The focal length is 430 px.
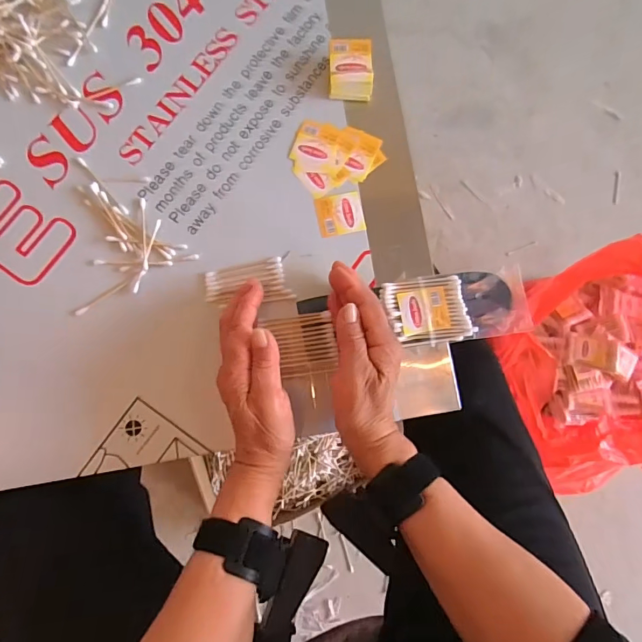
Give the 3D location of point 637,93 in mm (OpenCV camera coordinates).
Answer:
(687, -493, 938)

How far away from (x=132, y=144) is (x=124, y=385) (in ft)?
0.748

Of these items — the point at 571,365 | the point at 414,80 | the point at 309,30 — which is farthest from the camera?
the point at 414,80

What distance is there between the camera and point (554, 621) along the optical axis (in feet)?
0.813

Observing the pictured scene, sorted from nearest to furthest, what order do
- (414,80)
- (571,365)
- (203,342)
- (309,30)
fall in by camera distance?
(203,342) < (309,30) < (571,365) < (414,80)

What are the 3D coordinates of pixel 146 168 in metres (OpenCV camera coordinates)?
(-0.166, -0.145, 0.411)

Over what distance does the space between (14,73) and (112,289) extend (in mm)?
229

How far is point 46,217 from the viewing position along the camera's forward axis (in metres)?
0.401

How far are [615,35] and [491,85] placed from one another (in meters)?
0.304

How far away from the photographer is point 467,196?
915 millimetres

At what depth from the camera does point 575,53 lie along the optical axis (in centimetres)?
95.0

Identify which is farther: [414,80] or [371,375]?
[414,80]

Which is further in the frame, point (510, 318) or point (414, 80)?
point (414, 80)

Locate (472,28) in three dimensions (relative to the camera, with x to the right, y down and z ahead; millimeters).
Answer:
(317, -611, 904)

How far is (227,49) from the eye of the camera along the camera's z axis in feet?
1.404

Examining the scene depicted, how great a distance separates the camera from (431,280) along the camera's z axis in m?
0.403

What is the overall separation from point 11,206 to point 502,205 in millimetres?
852

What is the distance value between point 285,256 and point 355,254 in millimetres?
66

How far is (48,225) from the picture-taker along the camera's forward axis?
0.400 metres

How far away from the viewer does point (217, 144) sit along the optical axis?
1.367 ft

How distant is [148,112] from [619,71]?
102.7 centimetres

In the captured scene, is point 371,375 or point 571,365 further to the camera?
point 571,365

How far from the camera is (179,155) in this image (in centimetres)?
41.5
